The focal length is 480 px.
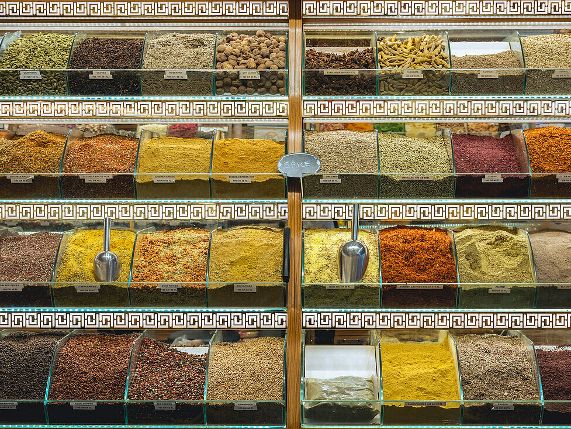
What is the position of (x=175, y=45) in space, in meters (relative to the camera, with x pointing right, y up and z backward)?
(-0.55, 0.84, -2.37)

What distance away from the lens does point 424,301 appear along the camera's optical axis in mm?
2145

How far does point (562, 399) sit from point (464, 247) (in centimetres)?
77

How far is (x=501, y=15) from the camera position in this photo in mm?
2366

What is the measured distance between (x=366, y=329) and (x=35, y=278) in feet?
5.15

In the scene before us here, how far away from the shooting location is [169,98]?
2308 mm

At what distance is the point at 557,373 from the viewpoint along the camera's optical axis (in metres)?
2.15

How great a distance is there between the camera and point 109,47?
2.38 metres

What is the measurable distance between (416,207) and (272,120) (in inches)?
33.2

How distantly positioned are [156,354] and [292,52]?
1.58m

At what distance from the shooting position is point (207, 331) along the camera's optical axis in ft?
7.86

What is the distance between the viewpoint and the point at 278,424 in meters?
2.11

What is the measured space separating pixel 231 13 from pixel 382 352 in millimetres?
1838

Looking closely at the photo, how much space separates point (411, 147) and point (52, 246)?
1822 millimetres

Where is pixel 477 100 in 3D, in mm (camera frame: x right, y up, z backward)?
(937, 555, -2309)

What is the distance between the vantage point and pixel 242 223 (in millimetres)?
2432

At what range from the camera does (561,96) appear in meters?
2.26

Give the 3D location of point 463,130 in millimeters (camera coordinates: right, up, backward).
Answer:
(923, 437, -2461)
